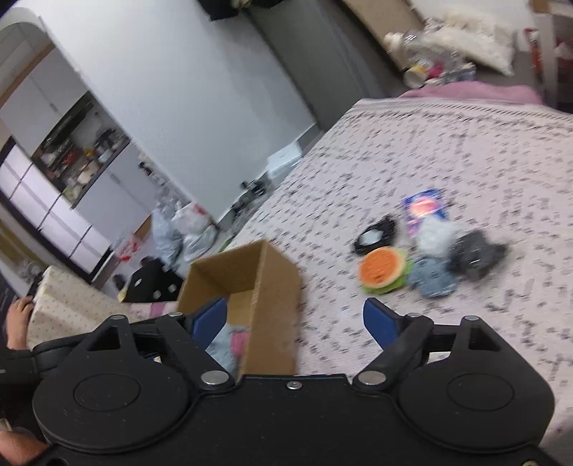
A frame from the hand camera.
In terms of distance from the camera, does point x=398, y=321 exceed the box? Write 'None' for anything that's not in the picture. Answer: Nope.
